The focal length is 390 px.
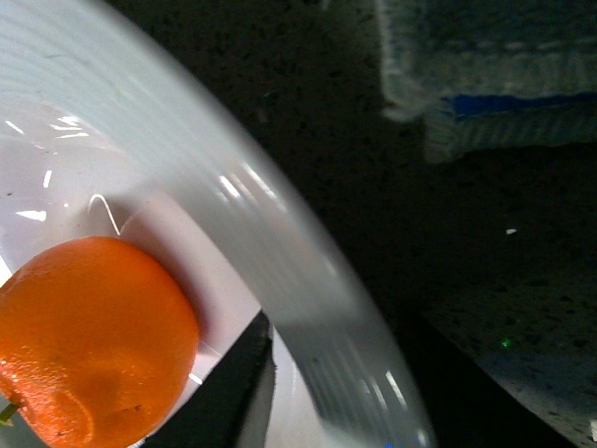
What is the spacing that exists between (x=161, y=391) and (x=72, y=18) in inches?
3.89

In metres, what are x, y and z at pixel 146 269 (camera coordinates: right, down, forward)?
(-0.048, 0.014, 0.123)

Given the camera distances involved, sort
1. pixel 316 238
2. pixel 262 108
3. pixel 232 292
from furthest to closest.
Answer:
pixel 232 292, pixel 262 108, pixel 316 238

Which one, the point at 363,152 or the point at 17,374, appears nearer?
the point at 363,152

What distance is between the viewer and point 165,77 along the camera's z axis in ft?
0.20

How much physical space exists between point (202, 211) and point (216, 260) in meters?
0.05

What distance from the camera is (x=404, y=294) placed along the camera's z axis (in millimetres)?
94

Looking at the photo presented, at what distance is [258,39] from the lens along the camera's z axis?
0.08 m

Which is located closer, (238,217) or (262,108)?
(238,217)

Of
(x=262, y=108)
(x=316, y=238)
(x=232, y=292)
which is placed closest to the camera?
(x=316, y=238)

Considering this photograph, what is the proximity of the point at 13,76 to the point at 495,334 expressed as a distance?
0.12 metres

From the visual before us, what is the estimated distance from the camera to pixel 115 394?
0.11 meters

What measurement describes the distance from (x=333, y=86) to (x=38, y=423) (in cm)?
12.1

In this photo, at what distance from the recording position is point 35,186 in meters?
0.14

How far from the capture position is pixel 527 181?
6.9 centimetres

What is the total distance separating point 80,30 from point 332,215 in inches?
2.39

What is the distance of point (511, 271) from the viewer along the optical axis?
7.8 cm

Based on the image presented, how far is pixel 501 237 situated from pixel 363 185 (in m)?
0.03

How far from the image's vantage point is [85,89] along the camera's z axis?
0.233 ft

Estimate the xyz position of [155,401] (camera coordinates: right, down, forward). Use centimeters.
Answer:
(-4.2, 5.2, 11.5)

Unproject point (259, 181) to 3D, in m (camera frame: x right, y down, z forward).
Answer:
(-0.006, -0.007, 0.063)

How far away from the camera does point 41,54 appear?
0.238ft

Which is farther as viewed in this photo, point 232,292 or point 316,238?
point 232,292
